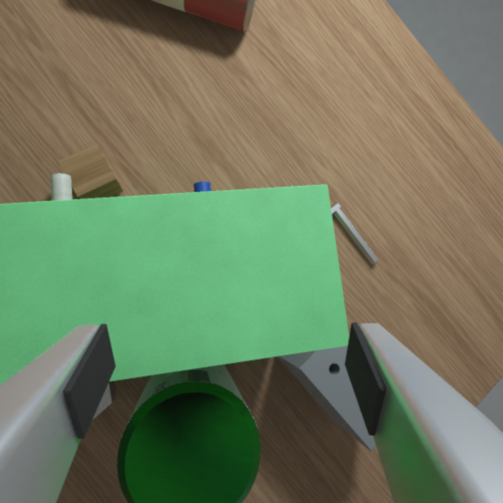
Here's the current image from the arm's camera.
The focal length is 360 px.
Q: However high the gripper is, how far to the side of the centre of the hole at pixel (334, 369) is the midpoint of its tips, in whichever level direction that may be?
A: 3.5 in
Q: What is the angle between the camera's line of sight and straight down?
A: 13 deg
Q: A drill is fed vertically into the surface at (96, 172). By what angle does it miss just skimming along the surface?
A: 90 deg
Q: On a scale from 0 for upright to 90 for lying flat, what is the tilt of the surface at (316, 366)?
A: 90 deg
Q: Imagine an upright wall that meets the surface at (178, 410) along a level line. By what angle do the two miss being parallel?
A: 90 deg
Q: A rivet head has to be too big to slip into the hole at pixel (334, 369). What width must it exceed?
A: 0.3 in
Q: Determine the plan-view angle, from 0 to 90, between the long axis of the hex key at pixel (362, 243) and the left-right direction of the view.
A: 52 deg
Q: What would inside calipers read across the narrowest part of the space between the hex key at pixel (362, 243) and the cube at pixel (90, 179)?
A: 6.4 in
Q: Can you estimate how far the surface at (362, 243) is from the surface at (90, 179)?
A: 8.9 in
